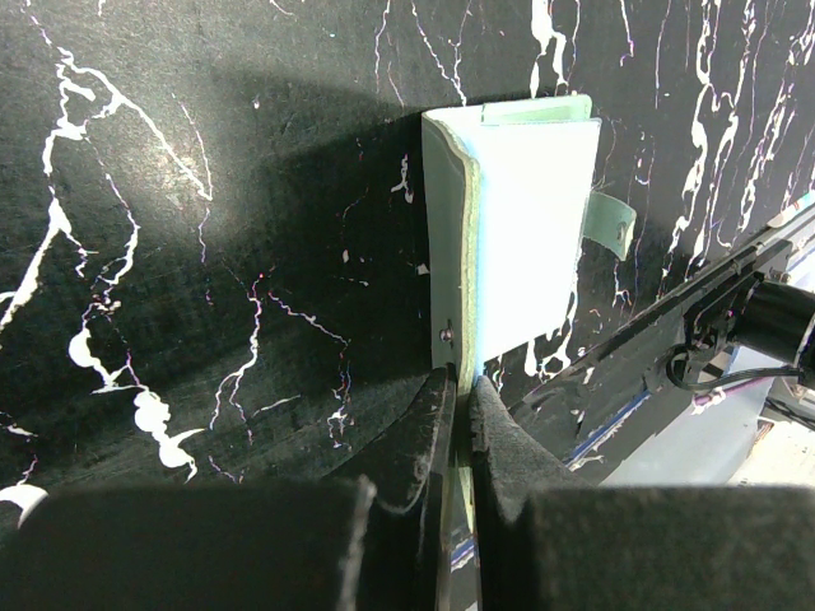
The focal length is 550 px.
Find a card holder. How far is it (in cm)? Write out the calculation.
Pixel: (531, 217)
Opposite edges: (524, 101), (536, 334)
Span in pixels = sqrt((536 - 524)**2 + (334 - 101)**2) = 233 px
Real span ~ 9.5 cm
Depth = focal length * real span / span in pixels = 550 * 9.5 / 233 = 22.4 cm
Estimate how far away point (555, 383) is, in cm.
30.8
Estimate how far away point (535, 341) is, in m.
0.275
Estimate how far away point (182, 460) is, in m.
0.161
